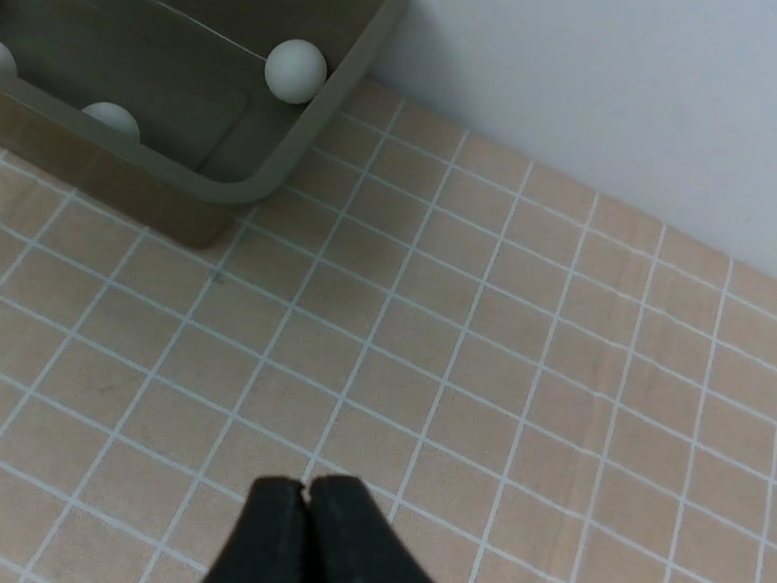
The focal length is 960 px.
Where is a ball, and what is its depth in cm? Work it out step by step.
Location: (294, 69)
Endpoints: (273, 93), (317, 49)
Size in the image = √((317 - 273)² + (93 - 49)²) = 62 px
Physical size ≈ 3.8 cm
Distance = focal length × physical size / size in the image = 960 × 3.8 / 62 = 58.8 cm
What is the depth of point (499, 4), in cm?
57.7
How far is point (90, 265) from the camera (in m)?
0.528
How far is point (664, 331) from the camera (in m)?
0.587
